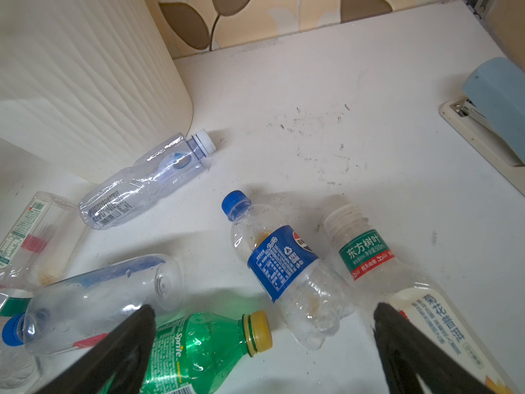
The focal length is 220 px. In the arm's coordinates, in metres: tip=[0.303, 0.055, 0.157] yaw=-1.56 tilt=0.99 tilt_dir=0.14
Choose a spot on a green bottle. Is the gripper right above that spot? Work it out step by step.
Green bottle: at (201, 345)
Where the gripper would land: (286, 323)
Error right in the image ≈ -0.071 m
Error up in the image ≈ -0.016 m
Image right, in the arm's axes = (cos(yaw), sin(yaw)) = (cos(-1.56), sin(-1.56)) = (0.011, -1.000)
Image up, in the arm's axes = (-sin(yaw), cos(yaw)) = (1.000, 0.011)
Move = error right * image right + error up * image up = -0.071 * (0.011, -1.000) + (-0.016) * (1.000, 0.011) = (-0.017, 0.071) m
Target = tip + move = (0.303, 0.055) + (-0.017, 0.071) = (0.286, 0.126) m
Distance to move = sqrt((-0.017)^2 + 0.071^2) = 0.073 m
Lined up (within 0.02 m)? 0.073 >= 0.02, so no
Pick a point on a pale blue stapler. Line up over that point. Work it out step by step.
Pale blue stapler: at (516, 125)
Where the gripper would land: (286, 323)
Error right in the image ≈ 0.234 m
Error up in the image ≈ 0.159 m
Image right, in the arm's axes = (cos(yaw), sin(yaw)) = (cos(-1.56), sin(-1.56)) = (0.011, -1.000)
Image up, in the arm's axes = (-sin(yaw), cos(yaw)) = (1.000, 0.011)
Move = error right * image right + error up * image up = 0.234 * (0.011, -1.000) + 0.159 * (1.000, 0.011) = (0.162, -0.232) m
Target = tip + move = (0.303, 0.055) + (0.162, -0.232) = (0.465, -0.177) m
Distance to move = sqrt(0.162^2 + (-0.232)^2) = 0.283 m
Lined up before the move (within 0.02 m)? 0.283 >= 0.02, so no
